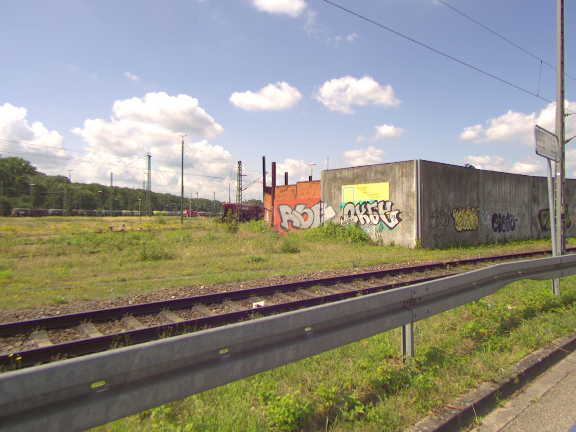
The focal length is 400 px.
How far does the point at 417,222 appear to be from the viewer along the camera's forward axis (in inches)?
729

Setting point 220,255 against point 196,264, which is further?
point 220,255

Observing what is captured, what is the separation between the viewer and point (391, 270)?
11147 millimetres

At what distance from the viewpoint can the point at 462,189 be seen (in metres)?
20.6

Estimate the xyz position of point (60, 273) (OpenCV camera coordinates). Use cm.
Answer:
(-580, 142, 1011)

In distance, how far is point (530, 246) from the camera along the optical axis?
19.7 metres

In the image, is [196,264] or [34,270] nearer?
[34,270]

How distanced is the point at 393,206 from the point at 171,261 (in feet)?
36.9

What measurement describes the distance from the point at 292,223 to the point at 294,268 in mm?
13472

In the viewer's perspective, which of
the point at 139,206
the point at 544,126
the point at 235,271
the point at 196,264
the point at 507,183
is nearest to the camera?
the point at 544,126

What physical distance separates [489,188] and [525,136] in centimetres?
1809

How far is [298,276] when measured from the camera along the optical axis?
408 inches

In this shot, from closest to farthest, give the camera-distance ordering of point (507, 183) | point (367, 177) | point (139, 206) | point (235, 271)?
point (235, 271) → point (367, 177) → point (507, 183) → point (139, 206)

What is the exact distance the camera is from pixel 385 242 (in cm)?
1979

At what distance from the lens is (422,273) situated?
37.9ft

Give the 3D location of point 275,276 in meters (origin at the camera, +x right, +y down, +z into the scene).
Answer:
(-0.34, 1.50, 10.41)

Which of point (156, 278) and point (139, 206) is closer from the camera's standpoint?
point (156, 278)

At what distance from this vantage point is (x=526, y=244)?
72.5ft

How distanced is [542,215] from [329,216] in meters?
14.5

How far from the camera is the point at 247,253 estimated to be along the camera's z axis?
14670 mm

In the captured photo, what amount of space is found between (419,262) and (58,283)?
1059 cm

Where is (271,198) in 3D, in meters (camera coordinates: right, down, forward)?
(-1.07, -1.15, 26.80)

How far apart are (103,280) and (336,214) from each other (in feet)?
47.5
